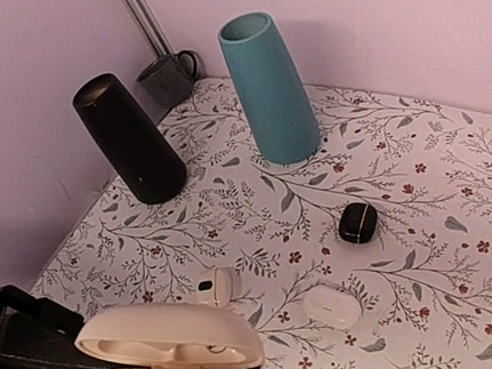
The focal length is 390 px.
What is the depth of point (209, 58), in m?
0.759
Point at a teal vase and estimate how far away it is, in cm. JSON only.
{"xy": [271, 89], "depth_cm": 46.4}
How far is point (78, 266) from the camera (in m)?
0.625
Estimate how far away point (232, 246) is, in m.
0.522
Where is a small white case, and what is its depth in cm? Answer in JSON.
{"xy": [332, 305], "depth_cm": 39.0}
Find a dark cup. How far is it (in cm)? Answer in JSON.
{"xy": [164, 79], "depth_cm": 75.8}
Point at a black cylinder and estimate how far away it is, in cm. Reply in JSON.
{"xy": [130, 139], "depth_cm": 53.8}
